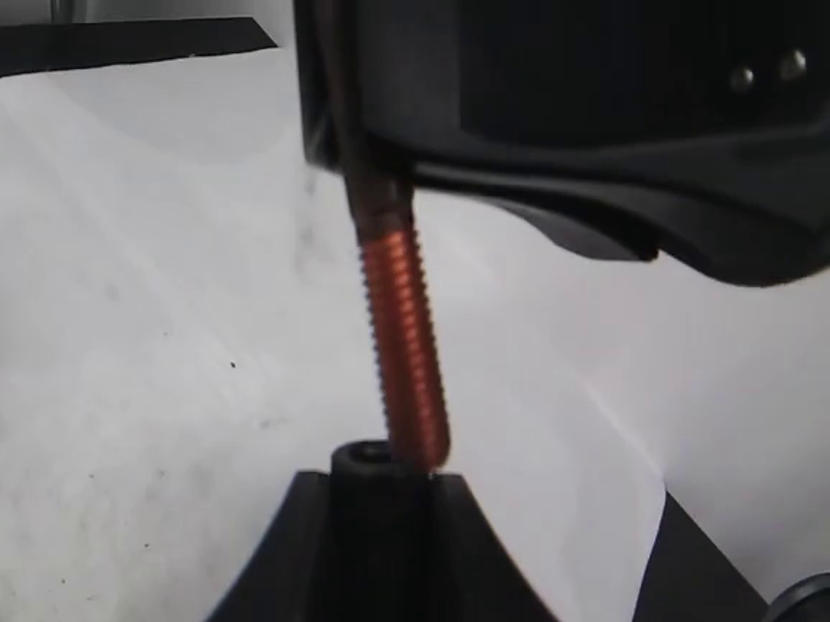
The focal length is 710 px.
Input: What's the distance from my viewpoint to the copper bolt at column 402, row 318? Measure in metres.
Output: 0.098
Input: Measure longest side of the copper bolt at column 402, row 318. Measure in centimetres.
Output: 3.5
